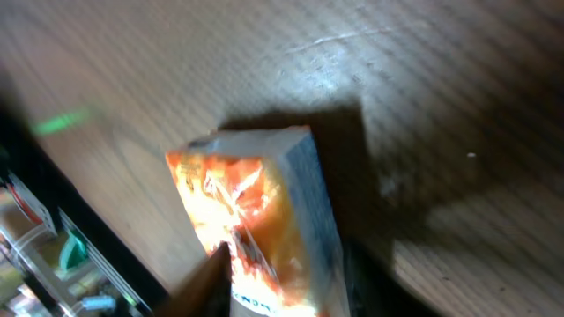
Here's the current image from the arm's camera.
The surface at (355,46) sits 7 centimetres from the camera.
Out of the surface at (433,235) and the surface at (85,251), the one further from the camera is the surface at (85,251).
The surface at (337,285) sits 10 centimetres from the camera.
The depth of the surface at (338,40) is 8 centimetres.
